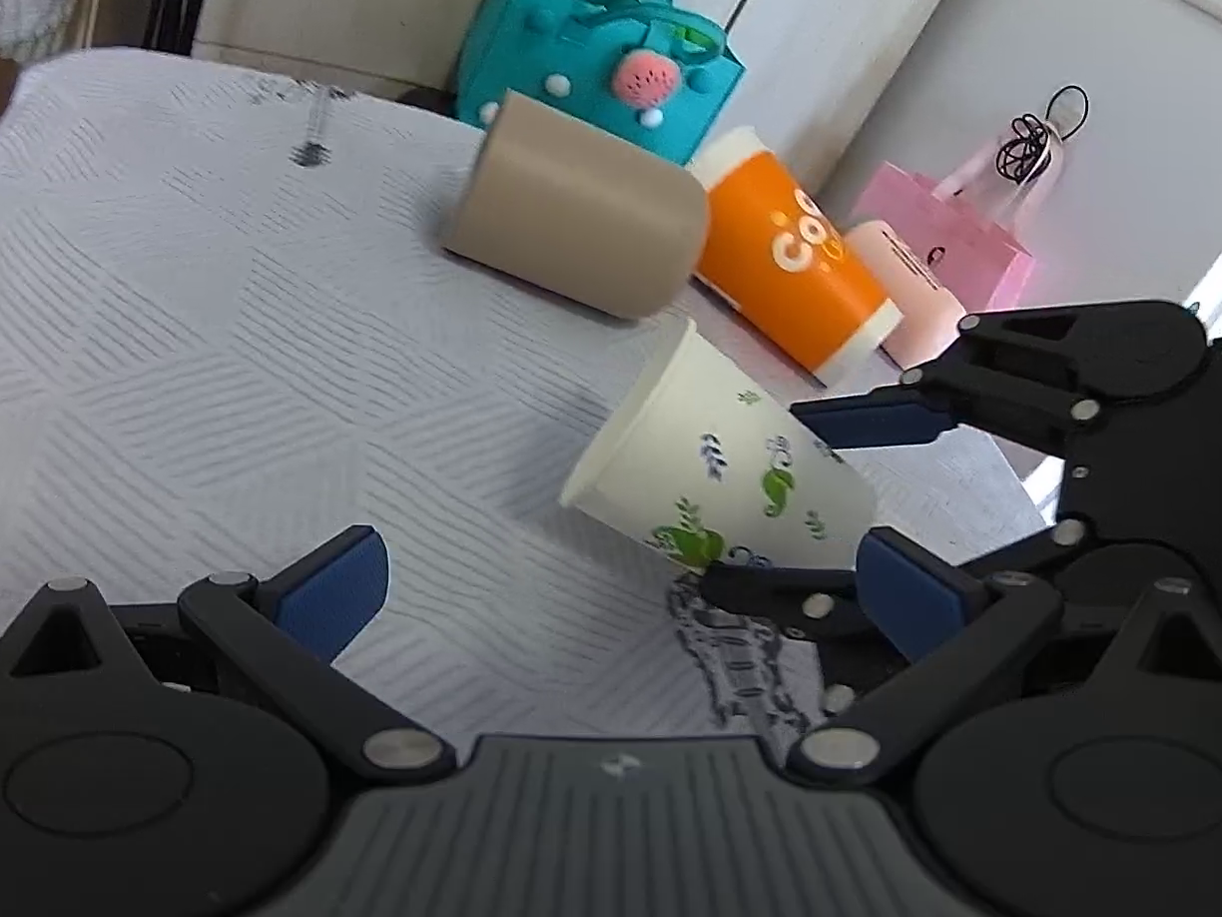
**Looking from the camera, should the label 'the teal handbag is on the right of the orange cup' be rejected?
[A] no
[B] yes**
[B]

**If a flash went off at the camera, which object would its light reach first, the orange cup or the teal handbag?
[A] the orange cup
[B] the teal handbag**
[A]

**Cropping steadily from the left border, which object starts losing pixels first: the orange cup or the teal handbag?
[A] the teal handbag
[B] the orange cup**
[A]

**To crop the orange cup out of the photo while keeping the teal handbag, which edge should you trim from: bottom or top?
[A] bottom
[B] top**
[A]

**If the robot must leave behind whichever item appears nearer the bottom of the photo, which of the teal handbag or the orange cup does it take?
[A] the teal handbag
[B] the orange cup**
[A]

